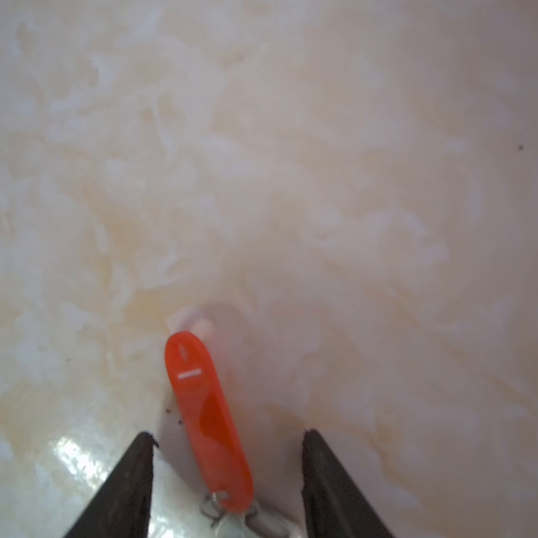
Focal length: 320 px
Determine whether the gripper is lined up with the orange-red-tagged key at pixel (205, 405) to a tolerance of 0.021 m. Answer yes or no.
yes
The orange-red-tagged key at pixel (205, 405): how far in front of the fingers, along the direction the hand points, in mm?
7 mm from the fingertips.
